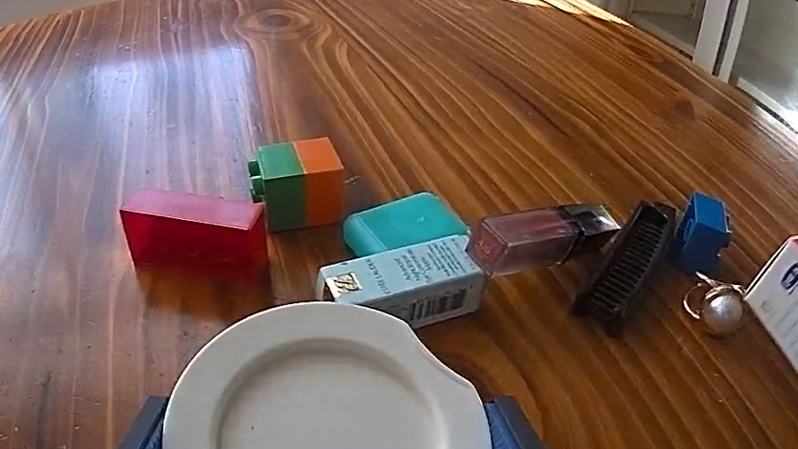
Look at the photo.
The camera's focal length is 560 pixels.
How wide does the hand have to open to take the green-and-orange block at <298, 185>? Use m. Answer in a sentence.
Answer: A gripper closing on the green-and-orange block at <298, 185> needs an opening of about 0.044 meters.
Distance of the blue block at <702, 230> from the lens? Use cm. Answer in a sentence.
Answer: Along the camera's viewing axis, the blue block at <702, 230> is 23.2 centimeters out.
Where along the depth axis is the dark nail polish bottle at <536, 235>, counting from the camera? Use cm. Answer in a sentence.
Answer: The camera is separated from the dark nail polish bottle at <536, 235> by 21.8 centimeters.
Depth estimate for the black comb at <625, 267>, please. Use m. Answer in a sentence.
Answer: The black comb at <625, 267> is at a depth of 0.233 meters.
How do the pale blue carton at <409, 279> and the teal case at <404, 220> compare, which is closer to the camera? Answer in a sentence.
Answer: Of the two, the pale blue carton at <409, 279> and the teal case at <404, 220>, the one nearest the camera is the pale blue carton.
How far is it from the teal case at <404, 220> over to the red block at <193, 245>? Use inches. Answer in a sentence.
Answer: The 3D distance between the teal case at <404, 220> and the red block at <193, 245> comes to 3.7 inches.
